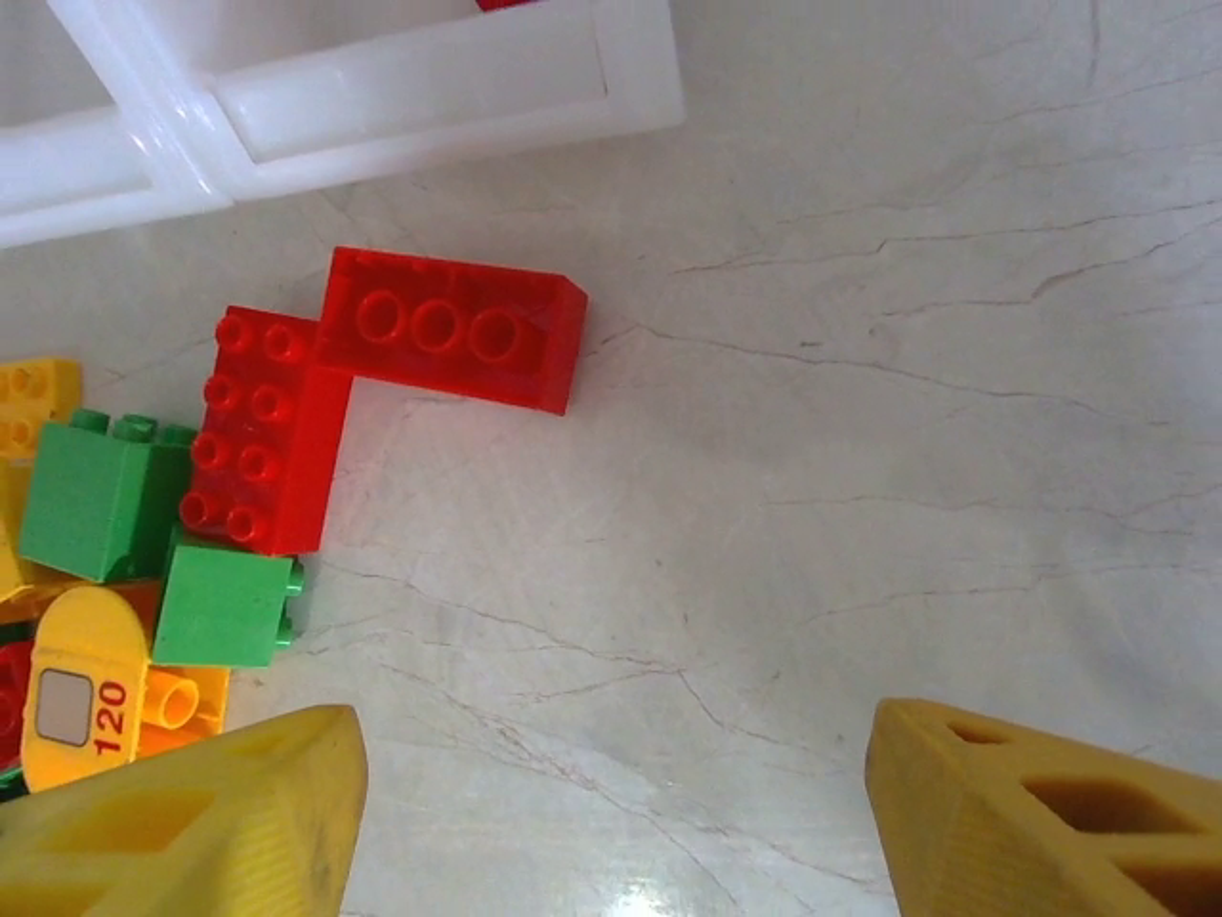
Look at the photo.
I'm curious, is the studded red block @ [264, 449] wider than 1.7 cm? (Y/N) Y
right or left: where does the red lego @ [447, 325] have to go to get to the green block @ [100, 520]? Left
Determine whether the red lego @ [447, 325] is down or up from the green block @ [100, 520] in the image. Up
